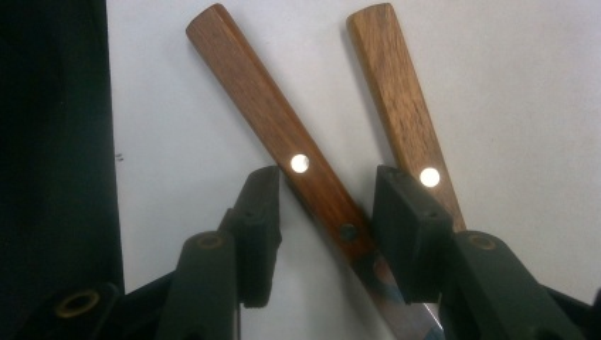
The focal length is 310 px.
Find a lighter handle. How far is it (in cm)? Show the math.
Position in the image: (397, 92)
Edge pixels: (384, 128), (428, 114)
Size in pixels = sqrt((428 - 384)^2 + (128 - 114)^2) = 46 px
Real size ≈ 1.5 cm
Depth = focal length * real size / size in pixels = 310 * 1.5 / 46 = 10.1 cm
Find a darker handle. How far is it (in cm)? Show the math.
Position in the image: (284, 142)
Edge pixels: (264, 146), (301, 121)
Size in pixels = sqrt((301 - 264)^2 + (146 - 121)^2) = 45 px
Real size ≈ 1.5 cm
Depth = focal length * real size / size in pixels = 310 * 1.5 / 45 = 10.3 cm
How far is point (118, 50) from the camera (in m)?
0.113
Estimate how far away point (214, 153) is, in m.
0.111
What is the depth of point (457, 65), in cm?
11.2
